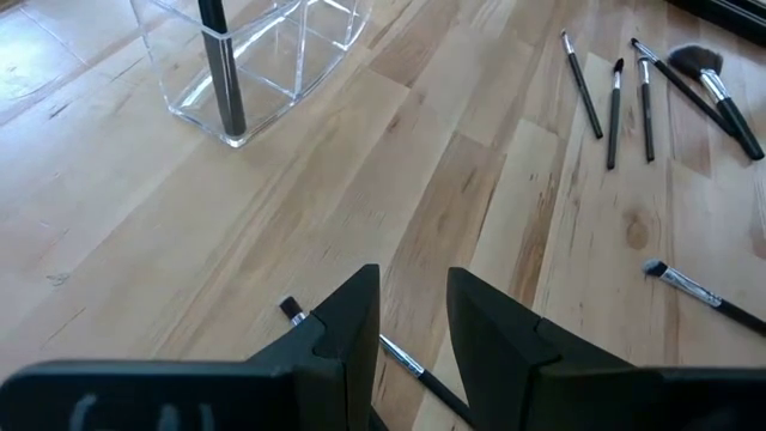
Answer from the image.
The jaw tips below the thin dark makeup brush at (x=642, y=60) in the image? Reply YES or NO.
YES

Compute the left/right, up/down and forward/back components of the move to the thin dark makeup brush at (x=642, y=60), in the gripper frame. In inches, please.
right by 10.1 in / up by 3.0 in / forward by 13.4 in

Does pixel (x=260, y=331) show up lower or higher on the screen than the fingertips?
lower

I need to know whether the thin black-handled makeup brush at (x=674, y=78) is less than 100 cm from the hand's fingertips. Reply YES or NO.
YES

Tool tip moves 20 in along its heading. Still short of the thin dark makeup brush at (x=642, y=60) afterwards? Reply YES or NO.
NO

